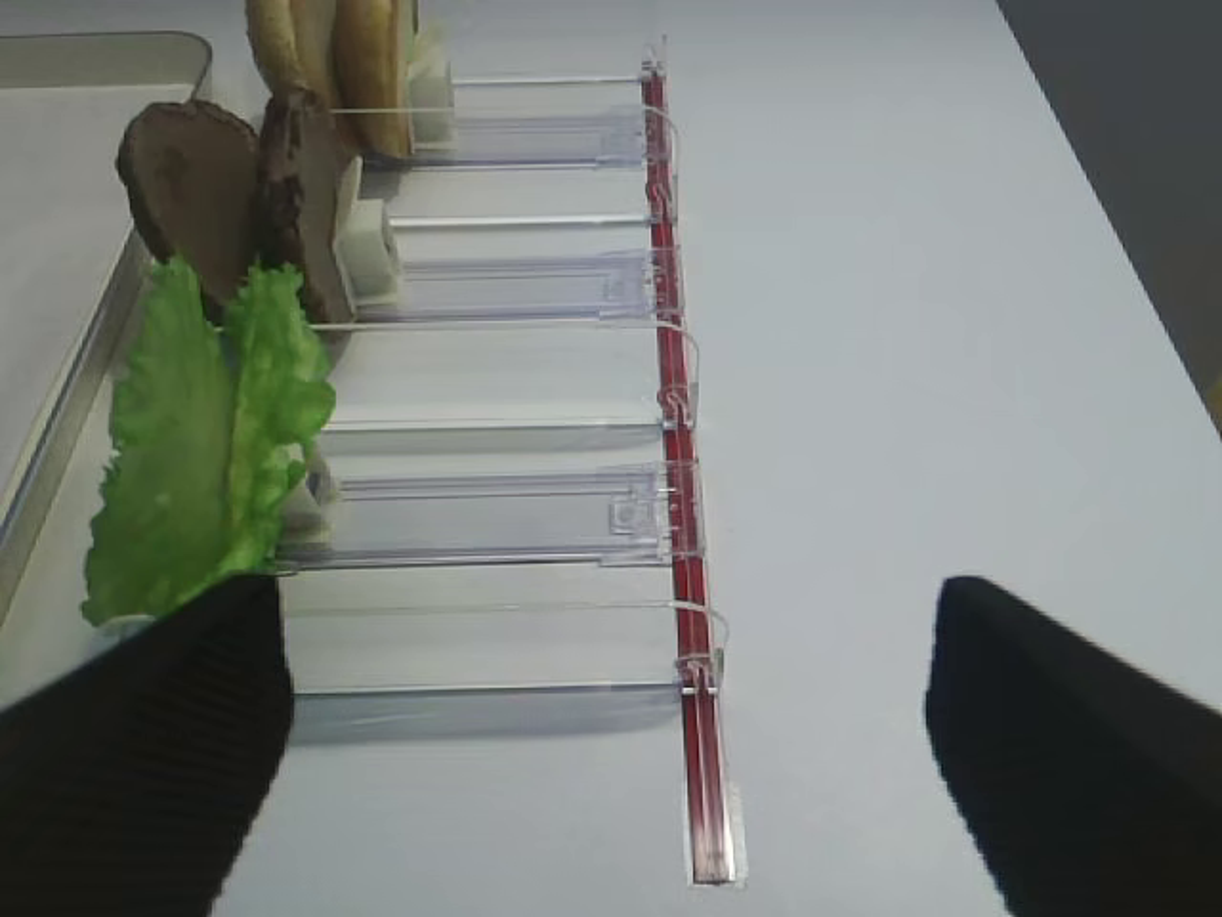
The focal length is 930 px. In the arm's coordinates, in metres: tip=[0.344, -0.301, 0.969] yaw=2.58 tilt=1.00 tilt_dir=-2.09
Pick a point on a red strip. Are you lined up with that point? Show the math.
Red strip: pixel (673, 411)
Where the gripper would land if lowered straight down: (650, 876)
Error right in the picture ≈ 0.012 m
Error up in the picture ≈ 0.161 m
Picture right, in the arm's axes = (cos(yaw), sin(yaw)) = (cos(2.58), sin(2.58)) = (-0.846, 0.533)
Picture up, in the arm's axes = (-sin(yaw), cos(yaw)) = (-0.533, -0.846)
Move = error right × picture right + error up × picture up = 0.012 × (-0.846, 0.533) + 0.161 × (-0.533, -0.846) = (-0.096, -0.130) m
New position = tip + move = (0.344, -0.301) + (-0.096, -0.130) = (0.248, -0.431) m
Distance to move = √((-0.096)² + (-0.130)²) = 0.162 m
Lined up (within 0.02 m)? 0.162 ≥ 0.02, so no
